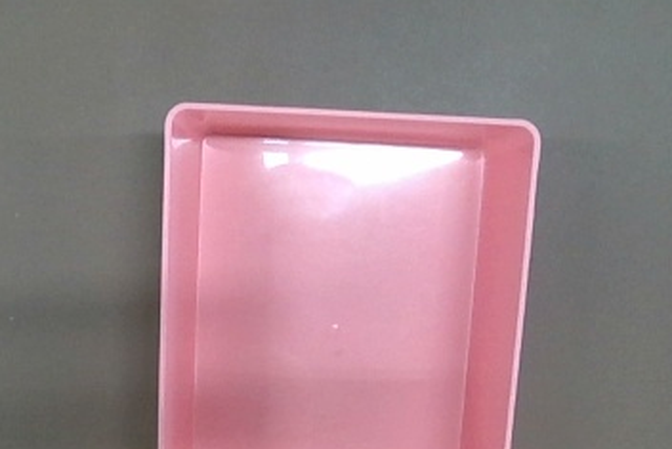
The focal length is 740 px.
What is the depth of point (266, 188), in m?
0.575
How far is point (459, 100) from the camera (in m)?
0.563
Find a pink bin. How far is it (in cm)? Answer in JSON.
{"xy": [348, 249], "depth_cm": 58.1}
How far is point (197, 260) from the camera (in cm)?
58.3
